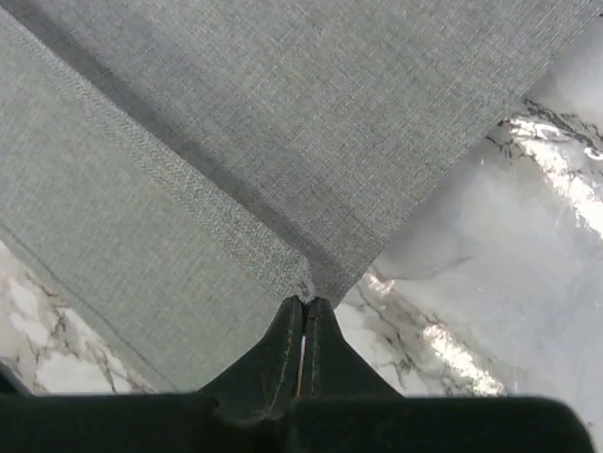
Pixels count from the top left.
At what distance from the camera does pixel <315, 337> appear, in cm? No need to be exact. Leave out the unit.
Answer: 11
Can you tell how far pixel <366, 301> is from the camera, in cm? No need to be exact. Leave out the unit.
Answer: 22
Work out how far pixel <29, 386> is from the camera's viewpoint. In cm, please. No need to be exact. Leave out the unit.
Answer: 30
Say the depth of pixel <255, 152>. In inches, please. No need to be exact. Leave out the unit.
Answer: 8
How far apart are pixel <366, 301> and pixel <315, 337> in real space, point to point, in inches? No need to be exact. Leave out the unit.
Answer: 5
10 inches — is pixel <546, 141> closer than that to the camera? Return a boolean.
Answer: True
